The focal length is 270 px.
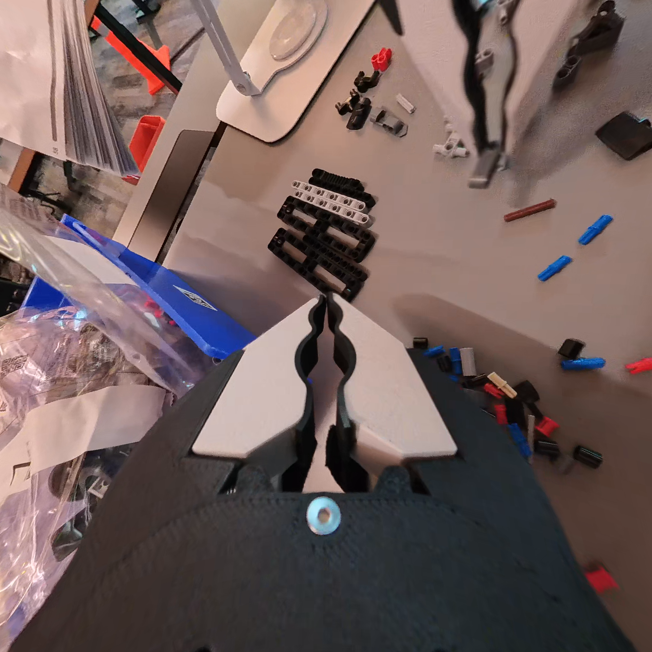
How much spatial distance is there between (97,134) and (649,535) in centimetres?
38.5

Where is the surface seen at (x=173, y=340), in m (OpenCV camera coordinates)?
(-0.088, 0.008, 0.157)

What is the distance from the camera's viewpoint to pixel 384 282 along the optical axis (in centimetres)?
20.1

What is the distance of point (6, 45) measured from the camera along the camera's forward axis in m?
0.158

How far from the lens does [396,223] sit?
0.677 ft

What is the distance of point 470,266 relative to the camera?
175 mm

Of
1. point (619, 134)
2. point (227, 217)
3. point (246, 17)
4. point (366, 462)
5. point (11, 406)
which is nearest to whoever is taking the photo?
point (366, 462)

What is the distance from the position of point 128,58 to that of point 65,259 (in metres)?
3.275

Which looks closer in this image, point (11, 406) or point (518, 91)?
point (518, 91)

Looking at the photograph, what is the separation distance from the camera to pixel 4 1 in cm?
15.1

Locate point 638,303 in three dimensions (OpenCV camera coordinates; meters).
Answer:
(0.153, -0.011, 0.133)

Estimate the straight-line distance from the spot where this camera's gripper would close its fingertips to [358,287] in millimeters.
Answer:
61

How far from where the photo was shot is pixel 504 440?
2.59 inches

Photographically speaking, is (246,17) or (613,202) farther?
(246,17)

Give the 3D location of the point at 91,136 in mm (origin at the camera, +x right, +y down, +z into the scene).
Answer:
(-166, -135, 194)

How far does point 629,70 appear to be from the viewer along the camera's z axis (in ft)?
0.504

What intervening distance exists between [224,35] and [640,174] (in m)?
0.340

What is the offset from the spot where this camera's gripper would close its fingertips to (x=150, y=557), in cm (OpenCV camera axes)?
(-2.9, 5.3, -10.7)

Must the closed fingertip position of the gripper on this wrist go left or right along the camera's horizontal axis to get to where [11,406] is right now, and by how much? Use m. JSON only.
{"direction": "left", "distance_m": 0.215}

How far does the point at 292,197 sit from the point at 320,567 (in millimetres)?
266

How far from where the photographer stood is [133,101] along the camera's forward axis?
8.897 ft

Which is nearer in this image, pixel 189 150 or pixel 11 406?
pixel 11 406

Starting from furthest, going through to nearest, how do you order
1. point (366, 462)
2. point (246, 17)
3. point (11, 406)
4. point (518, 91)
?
point (246, 17) > point (11, 406) > point (518, 91) > point (366, 462)

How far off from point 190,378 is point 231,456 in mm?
95

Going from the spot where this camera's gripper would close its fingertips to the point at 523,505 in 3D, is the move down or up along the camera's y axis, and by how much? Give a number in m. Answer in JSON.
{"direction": "down", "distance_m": 0.051}

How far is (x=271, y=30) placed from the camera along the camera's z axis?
0.333 m

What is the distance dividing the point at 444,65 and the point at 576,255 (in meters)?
0.117
